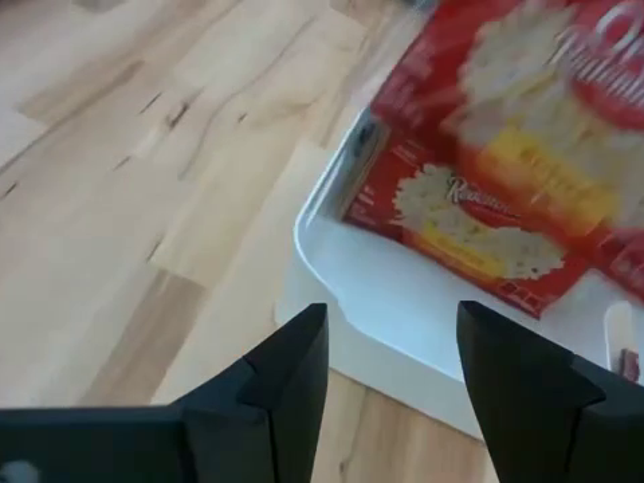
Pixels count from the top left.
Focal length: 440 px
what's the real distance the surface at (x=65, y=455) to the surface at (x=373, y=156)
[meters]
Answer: about 0.253 meters
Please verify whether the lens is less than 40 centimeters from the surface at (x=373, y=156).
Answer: yes
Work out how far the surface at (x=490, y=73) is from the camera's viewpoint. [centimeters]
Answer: about 20.6 centimeters
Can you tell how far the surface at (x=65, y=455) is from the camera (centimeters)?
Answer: about 3.8 centimeters
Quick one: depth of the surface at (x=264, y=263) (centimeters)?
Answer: about 28.9 centimeters
